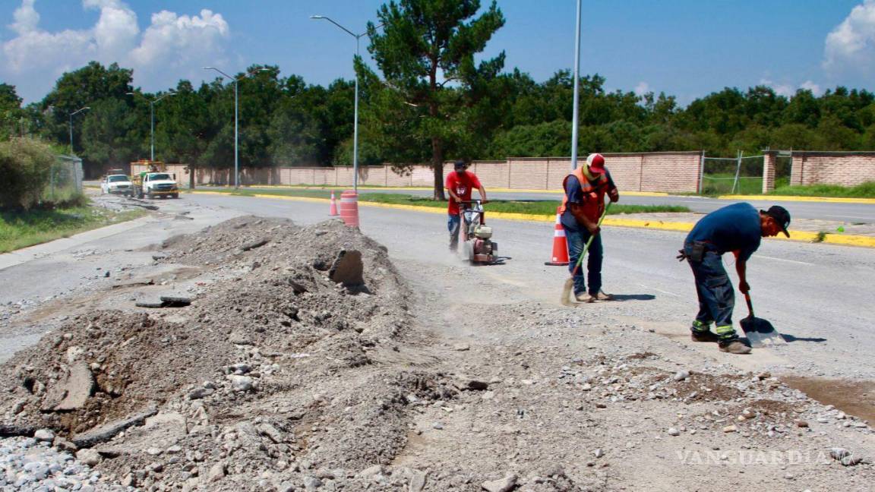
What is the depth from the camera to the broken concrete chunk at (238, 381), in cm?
537.9
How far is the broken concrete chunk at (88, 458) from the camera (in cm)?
435.2
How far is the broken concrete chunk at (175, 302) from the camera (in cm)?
791.8
